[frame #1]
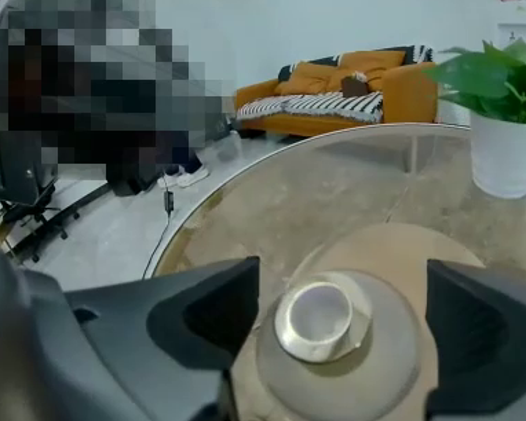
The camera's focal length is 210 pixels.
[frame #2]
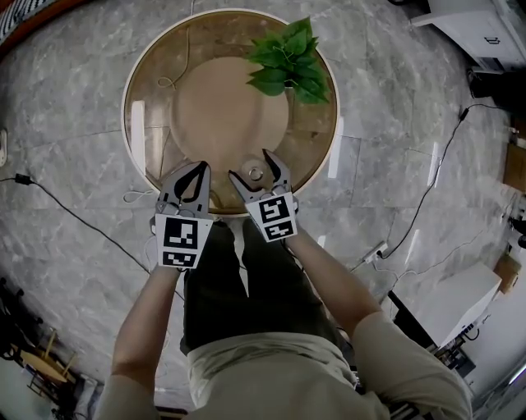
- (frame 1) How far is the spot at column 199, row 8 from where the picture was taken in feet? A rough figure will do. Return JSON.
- {"answer_ft": 7}
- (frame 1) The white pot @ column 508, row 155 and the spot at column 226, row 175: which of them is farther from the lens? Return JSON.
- {"answer": "spot at column 226, row 175"}
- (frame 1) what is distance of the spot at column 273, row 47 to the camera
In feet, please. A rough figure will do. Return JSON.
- {"answer_ft": 7}
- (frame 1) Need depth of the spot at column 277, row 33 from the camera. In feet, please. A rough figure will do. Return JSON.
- {"answer_ft": 6}
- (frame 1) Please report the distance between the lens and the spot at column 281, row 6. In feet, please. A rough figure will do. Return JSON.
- {"answer_ft": 5}
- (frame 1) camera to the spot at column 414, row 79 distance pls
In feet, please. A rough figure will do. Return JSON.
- {"answer_ft": 2}
